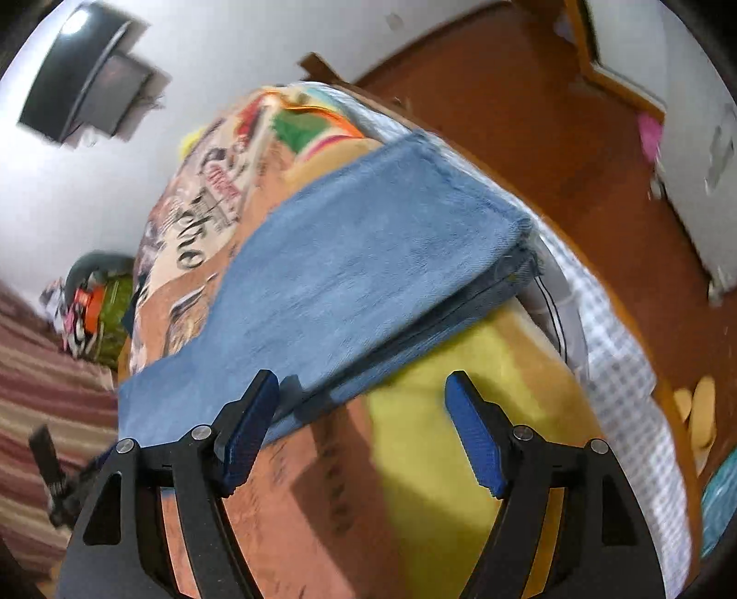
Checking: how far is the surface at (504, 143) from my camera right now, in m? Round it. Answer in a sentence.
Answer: The estimated depth of the surface at (504, 143) from the camera is 0.76 meters.
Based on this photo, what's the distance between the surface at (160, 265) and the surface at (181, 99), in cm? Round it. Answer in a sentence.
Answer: The distance of the surface at (160, 265) from the surface at (181, 99) is about 120 centimeters.
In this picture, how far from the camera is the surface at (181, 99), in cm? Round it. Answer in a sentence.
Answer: The distance between the lens and the surface at (181, 99) is 95 centimeters.
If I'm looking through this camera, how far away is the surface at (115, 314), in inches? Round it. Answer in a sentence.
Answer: Relative to the camera, the surface at (115, 314) sits at a depth of 51 inches.
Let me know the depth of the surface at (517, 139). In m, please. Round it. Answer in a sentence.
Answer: From the viewpoint of this photo, the surface at (517, 139) is 0.73 meters away.
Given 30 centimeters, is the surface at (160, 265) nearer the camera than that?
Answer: no
